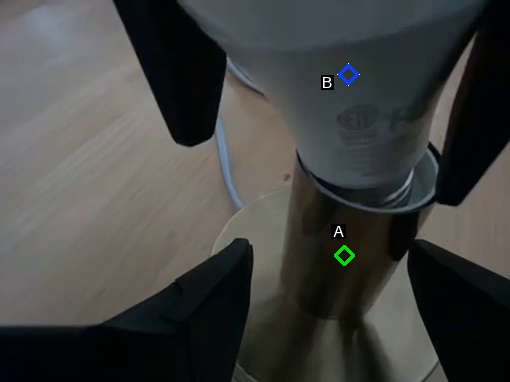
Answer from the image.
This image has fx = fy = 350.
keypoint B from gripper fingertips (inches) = 3
